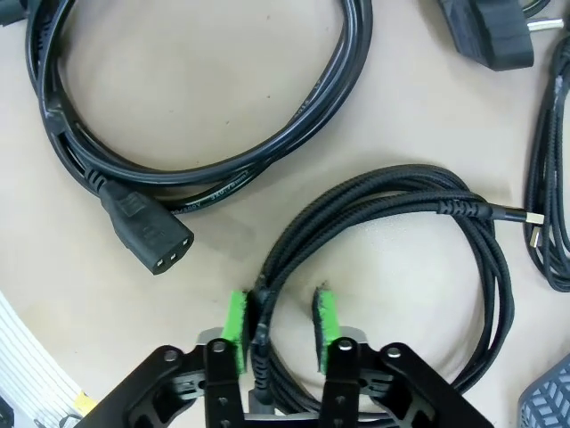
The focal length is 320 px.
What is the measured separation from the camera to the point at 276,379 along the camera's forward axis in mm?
171

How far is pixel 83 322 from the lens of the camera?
0.566 feet

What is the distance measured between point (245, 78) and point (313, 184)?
0.06m

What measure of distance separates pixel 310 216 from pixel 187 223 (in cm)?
5.9

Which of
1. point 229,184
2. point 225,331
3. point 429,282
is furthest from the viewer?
point 429,282

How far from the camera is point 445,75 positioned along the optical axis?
0.413ft

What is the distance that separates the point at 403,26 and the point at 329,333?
0.439 feet

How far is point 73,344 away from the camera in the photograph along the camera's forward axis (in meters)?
0.18

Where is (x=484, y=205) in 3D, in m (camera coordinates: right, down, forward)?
(0.094, -0.007, 0.132)

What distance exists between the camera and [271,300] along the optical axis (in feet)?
0.48

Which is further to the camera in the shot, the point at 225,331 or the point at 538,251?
the point at 538,251

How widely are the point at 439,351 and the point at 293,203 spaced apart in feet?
0.43

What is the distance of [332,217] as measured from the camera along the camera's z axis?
0.14 meters

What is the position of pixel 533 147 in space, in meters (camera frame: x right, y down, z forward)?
(0.132, -0.038, 0.131)

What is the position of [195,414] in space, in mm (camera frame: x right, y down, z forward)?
(-64, 138, 196)

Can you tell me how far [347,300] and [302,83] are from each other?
10.8 cm

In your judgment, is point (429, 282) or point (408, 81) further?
point (429, 282)

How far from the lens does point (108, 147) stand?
13.8 cm

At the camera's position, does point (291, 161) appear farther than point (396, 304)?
No

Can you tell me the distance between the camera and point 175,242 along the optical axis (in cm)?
12.4

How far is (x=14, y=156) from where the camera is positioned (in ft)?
0.46

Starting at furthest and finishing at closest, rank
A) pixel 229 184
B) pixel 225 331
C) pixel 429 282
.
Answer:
pixel 429 282, pixel 229 184, pixel 225 331

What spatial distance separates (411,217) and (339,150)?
4.8 cm
